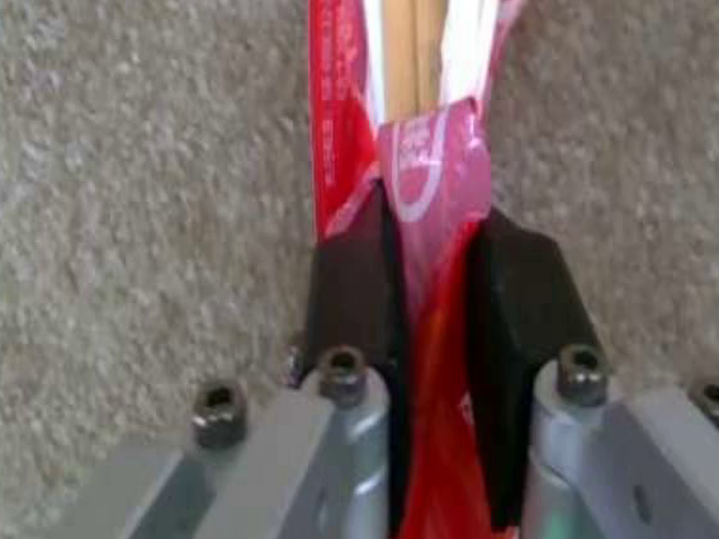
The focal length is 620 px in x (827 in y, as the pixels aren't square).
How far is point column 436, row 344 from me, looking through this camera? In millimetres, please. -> That's 115 millimetres.
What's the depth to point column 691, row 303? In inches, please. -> Looks like 5.5 inches.
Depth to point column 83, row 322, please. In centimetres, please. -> Its depth is about 15.9 centimetres.
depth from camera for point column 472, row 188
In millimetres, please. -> The depth is 118 millimetres.
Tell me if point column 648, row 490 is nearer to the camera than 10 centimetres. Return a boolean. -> True
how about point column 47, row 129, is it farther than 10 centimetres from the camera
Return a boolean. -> True
